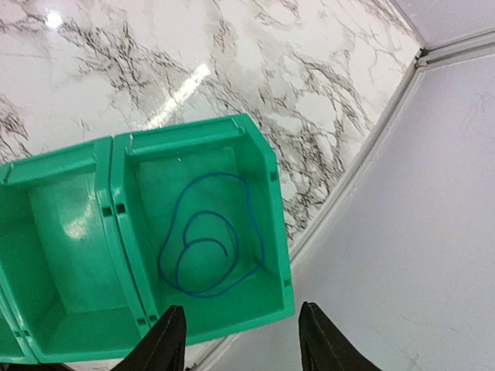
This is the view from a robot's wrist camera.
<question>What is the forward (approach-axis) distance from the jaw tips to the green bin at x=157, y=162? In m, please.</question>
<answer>Looks like 0.169 m.</answer>
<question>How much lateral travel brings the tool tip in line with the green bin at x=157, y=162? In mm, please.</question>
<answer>It comes to 80 mm to the left.</answer>
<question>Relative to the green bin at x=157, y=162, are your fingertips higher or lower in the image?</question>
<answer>In the image, the fingertips appear lower than the green bin at x=157, y=162.</answer>
